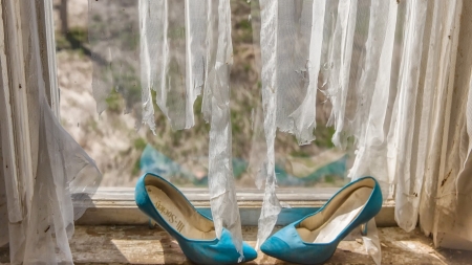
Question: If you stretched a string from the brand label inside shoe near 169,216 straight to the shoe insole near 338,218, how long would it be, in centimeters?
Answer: 29.1 cm

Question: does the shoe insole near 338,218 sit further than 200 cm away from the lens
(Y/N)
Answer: N

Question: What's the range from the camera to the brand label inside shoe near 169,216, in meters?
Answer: 1.361 m

